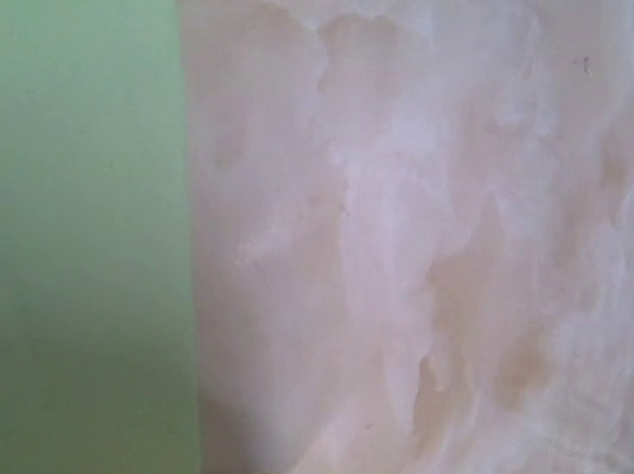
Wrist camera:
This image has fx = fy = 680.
the camera and the surface at (184,163) less than 4.1 centimeters apart?
Answer: no
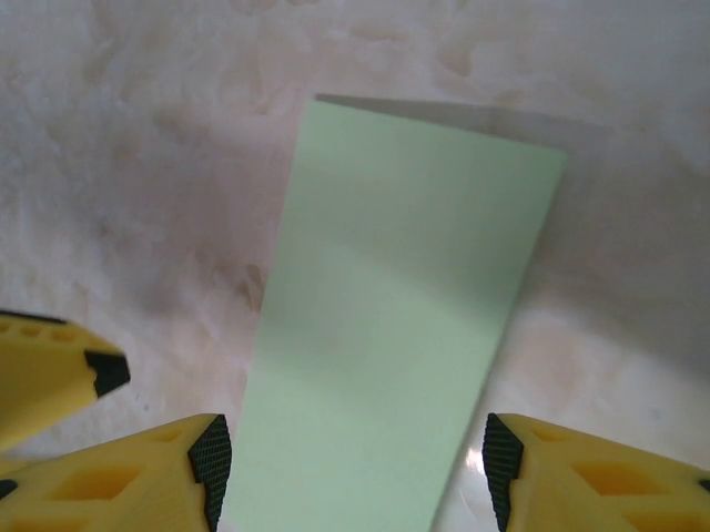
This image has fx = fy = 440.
the camera and the surface at (428,321) less than 26 centimeters apart?
Answer: yes
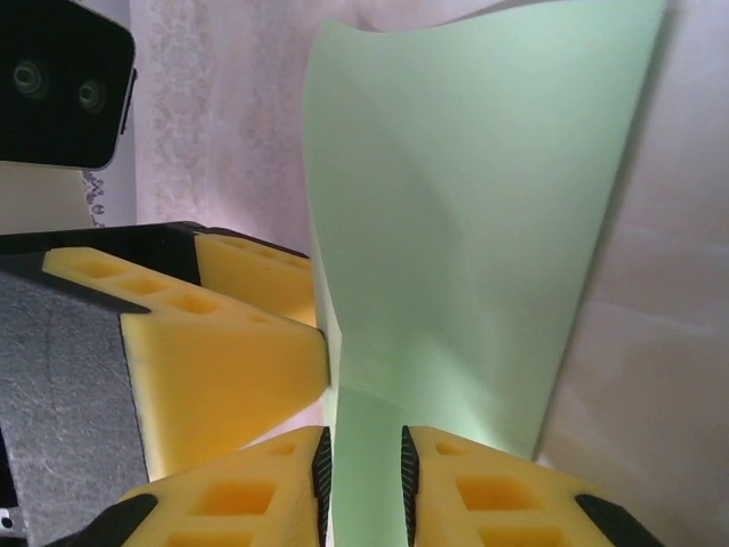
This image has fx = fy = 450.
the camera and the surface at (154,398) less than 20 centimeters apart?
Answer: yes
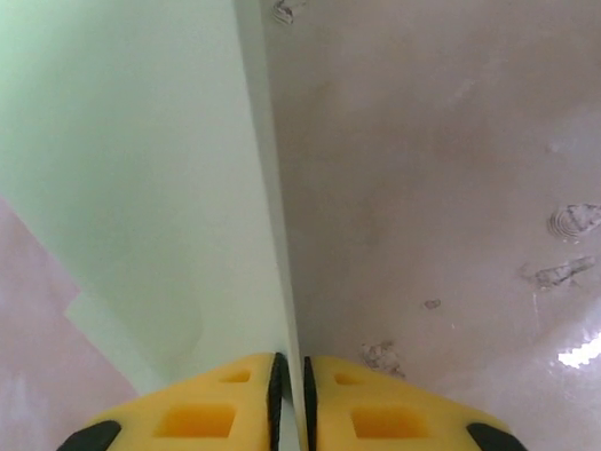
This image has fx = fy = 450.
the camera and the surface at (374,88) less than 5 centimeters apart?
Answer: no
